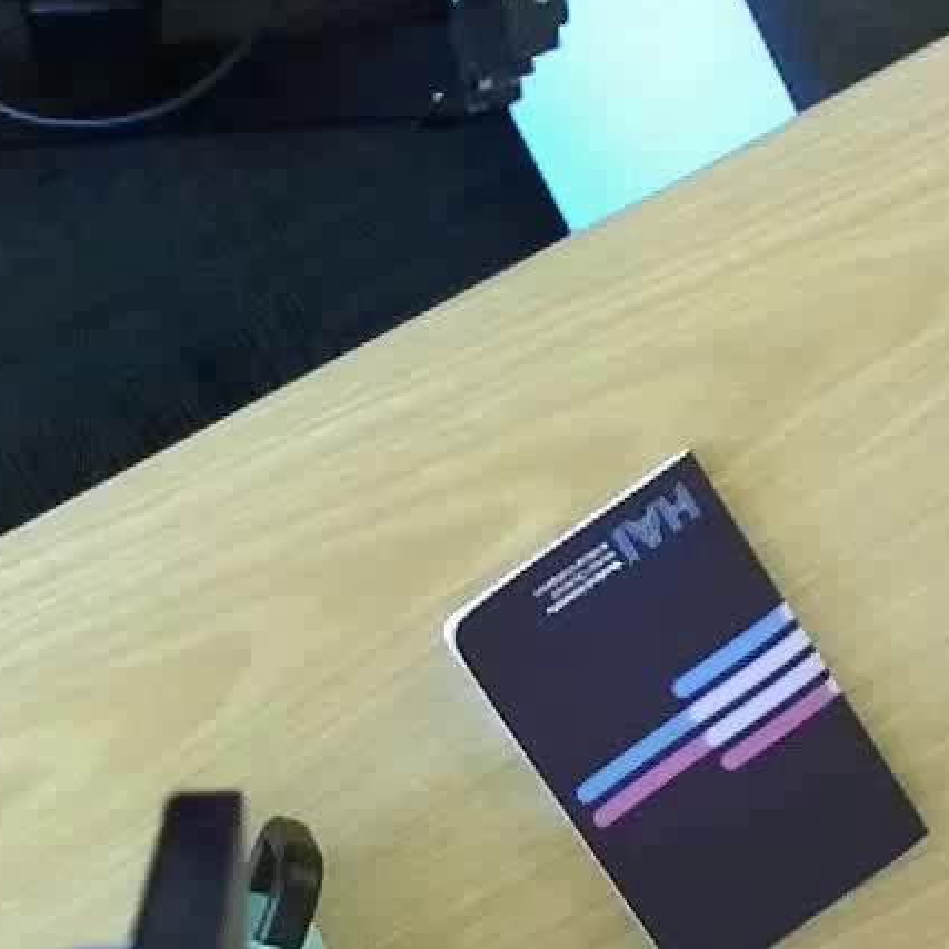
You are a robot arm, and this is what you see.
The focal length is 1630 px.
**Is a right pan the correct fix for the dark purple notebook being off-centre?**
Yes

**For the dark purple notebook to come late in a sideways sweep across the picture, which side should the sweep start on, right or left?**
Left

